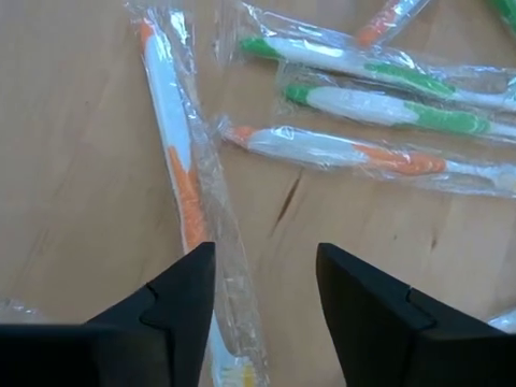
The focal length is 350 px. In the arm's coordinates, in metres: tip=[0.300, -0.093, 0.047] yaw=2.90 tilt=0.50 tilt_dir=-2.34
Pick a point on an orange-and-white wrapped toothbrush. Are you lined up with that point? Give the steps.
Orange-and-white wrapped toothbrush: pixel (177, 161)
Going straight down, the gripper lands at: (225, 246)
Offset right in the picture ≈ -0.023 m
Offset up in the picture ≈ 0.038 m
Picture right, in the arm's axes = (cos(yaw), sin(yaw)) = (cos(2.90), sin(2.90)) = (-0.971, 0.239)
Picture up, in the arm's axes = (-sin(yaw), cos(yaw)) = (-0.239, -0.971)
Move = offset right · picture right + offset up · picture up = -0.023 · (-0.971, 0.239) + 0.038 · (-0.239, -0.971) = (0.013, -0.042) m
Goal = tip + move = (0.300, -0.093) + (0.013, -0.042) = (0.313, -0.135) m
Distance to move = √(0.013² + (-0.042)²) = 0.044 m
Lined up (within 0.02 m)? 0.044 ≥ 0.02, so no
